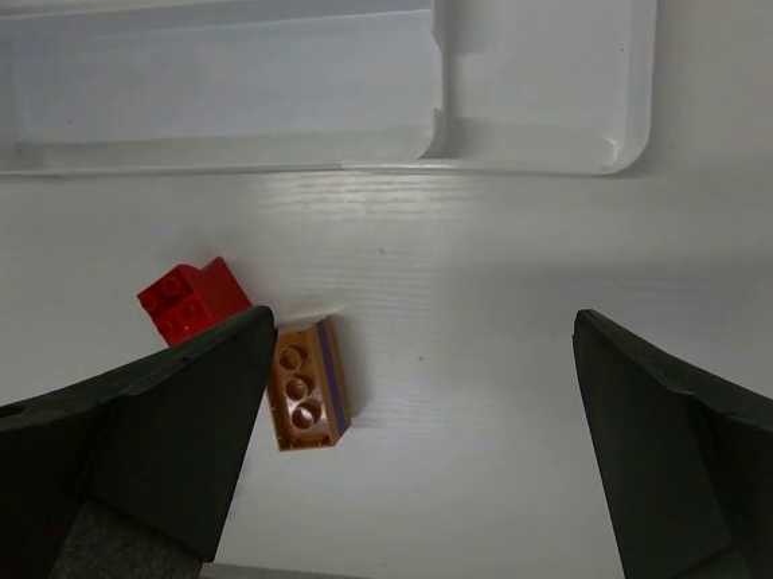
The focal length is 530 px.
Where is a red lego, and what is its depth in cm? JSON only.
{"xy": [190, 300], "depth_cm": 26.8}
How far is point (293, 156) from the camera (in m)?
0.29
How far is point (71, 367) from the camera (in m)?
0.33
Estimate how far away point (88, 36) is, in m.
0.30
